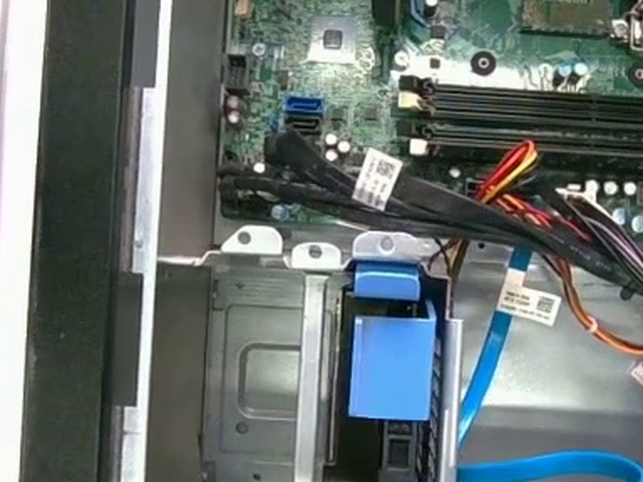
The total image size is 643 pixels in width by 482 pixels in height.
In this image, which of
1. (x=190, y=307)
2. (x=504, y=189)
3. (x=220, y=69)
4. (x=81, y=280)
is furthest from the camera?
(x=220, y=69)

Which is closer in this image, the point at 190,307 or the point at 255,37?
the point at 190,307

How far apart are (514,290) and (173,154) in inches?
5.56

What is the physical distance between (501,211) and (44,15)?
15.4cm

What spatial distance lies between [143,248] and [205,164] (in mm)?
134

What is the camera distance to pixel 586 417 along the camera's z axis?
31.4cm

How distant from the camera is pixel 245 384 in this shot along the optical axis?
324 mm

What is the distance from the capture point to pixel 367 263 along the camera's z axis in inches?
6.73

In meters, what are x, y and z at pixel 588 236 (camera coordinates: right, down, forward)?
(0.104, -0.002, 0.250)

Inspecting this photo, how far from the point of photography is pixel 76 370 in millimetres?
157

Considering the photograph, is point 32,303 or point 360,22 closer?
point 32,303

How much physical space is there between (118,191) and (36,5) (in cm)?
23.2

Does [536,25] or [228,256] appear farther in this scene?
[536,25]

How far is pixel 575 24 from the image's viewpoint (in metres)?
0.306

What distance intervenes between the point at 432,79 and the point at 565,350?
14.7 centimetres

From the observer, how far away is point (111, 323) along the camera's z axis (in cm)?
15.9

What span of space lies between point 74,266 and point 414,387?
0.086 m

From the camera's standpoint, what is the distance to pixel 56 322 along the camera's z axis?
158mm

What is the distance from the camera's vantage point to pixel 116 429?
16.1 centimetres

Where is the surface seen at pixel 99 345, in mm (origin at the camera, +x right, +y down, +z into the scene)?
(-50, 24, 157)

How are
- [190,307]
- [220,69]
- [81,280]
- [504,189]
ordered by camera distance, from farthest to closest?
[220,69]
[190,307]
[504,189]
[81,280]

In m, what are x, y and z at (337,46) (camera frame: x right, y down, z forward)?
(0.008, -0.091, 0.314)

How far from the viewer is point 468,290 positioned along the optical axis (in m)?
0.321
